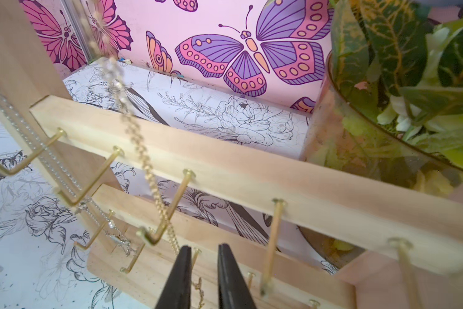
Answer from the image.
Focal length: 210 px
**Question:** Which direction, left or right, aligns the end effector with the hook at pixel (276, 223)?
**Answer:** For the hook at pixel (276, 223), it's right.

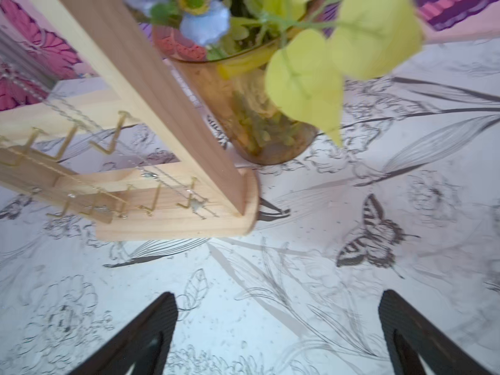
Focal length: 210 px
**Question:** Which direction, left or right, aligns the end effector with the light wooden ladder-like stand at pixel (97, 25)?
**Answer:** For the light wooden ladder-like stand at pixel (97, 25), it's left.

